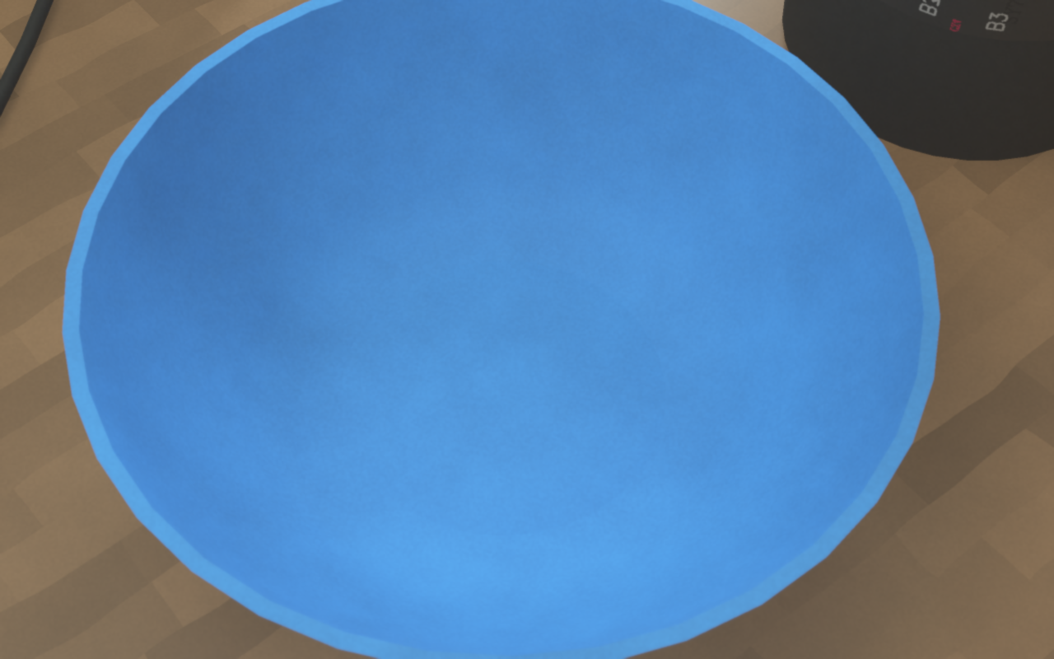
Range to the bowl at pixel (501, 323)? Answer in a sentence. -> That's 340 mm.
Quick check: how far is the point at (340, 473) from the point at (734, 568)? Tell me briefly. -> Approximately 86 mm.
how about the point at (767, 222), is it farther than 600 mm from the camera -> no
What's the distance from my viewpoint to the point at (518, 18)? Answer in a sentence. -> The depth is 343 mm.
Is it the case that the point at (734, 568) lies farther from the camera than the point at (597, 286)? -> no
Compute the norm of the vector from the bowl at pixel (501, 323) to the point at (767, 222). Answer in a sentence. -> My estimate is 62 mm.
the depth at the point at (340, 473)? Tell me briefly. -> 317 mm, roughly.
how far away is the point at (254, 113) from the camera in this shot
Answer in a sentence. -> It's roughly 331 mm from the lens.
